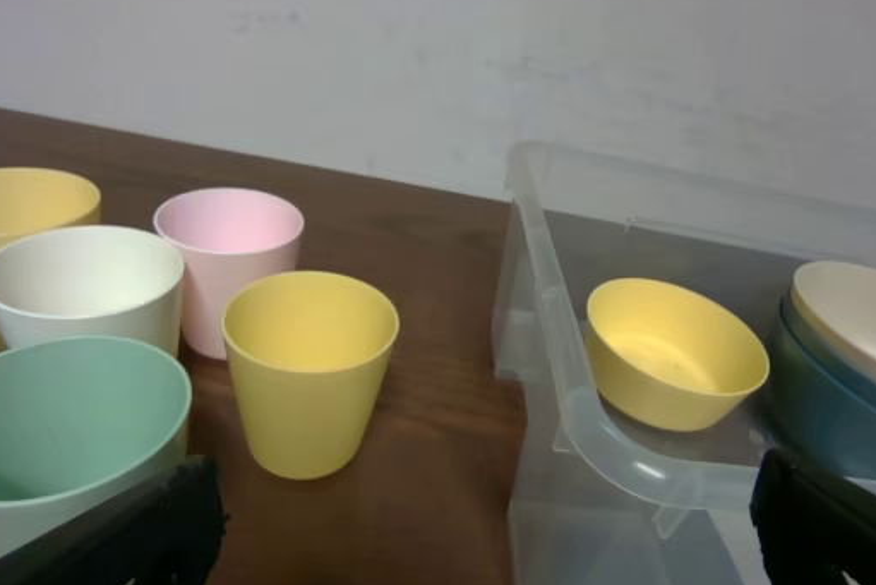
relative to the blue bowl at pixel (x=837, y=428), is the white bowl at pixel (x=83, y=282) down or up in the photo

up

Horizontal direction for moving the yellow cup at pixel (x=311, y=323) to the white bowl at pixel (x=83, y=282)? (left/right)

left

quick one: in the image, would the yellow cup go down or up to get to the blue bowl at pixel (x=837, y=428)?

down

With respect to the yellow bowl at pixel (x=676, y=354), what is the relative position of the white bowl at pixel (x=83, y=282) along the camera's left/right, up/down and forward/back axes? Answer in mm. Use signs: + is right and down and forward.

[-346, -52, -130]

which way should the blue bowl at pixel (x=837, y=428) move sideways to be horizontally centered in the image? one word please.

left

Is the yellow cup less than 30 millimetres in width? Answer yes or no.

No.

